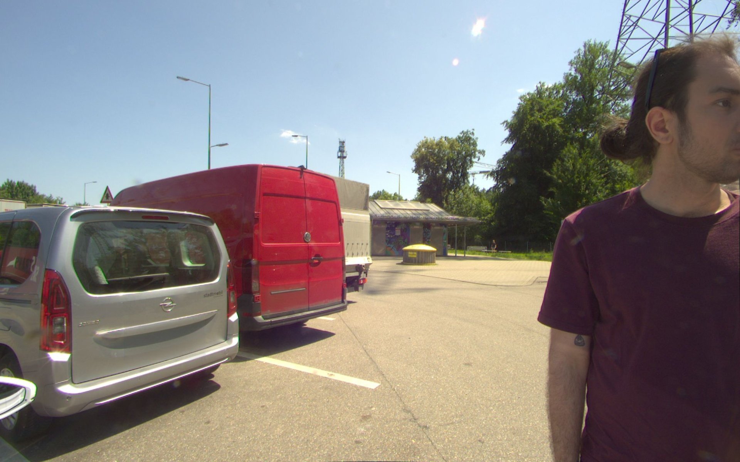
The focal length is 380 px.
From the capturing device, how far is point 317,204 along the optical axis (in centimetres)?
579

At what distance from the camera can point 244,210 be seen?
500 centimetres

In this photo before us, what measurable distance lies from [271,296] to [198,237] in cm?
149

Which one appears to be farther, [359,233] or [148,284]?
[359,233]

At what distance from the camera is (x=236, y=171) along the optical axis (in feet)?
17.1

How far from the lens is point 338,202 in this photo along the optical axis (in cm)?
622

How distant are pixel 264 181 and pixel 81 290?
2583 mm

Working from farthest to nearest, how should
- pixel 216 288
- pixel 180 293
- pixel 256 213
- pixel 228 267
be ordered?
pixel 256 213 > pixel 228 267 > pixel 216 288 > pixel 180 293

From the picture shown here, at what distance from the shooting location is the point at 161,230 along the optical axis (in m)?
3.43

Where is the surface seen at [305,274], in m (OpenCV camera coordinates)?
(-0.94, 0.51, 5.46)

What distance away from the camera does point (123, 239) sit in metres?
3.11

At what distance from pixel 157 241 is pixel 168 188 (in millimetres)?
3420

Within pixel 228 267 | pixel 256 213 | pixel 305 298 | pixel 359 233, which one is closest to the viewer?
pixel 228 267

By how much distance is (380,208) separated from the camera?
1192 inches

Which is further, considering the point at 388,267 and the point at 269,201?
the point at 388,267

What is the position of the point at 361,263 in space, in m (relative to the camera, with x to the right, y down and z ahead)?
(-0.22, 0.59, 9.13)

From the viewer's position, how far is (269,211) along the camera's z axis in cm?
505

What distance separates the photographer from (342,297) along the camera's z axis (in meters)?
6.16

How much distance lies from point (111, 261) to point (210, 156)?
26.7m

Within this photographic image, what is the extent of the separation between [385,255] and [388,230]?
6.28 ft

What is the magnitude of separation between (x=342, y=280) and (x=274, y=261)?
1.44m

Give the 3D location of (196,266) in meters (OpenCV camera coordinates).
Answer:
(-1.69, 0.27, 3.68)

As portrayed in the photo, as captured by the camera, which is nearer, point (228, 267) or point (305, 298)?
point (228, 267)
